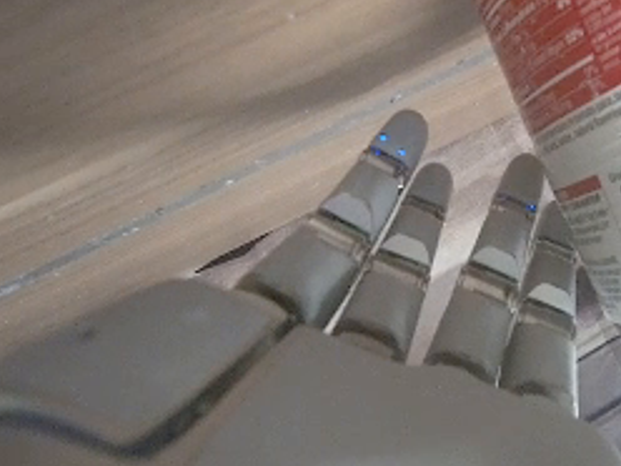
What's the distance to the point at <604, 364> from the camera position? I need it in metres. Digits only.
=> 0.449
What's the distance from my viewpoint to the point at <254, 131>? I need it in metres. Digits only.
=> 0.206
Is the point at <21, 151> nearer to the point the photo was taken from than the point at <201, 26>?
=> No
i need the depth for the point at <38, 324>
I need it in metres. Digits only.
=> 0.431
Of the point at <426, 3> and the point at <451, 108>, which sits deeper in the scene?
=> point at <451, 108>
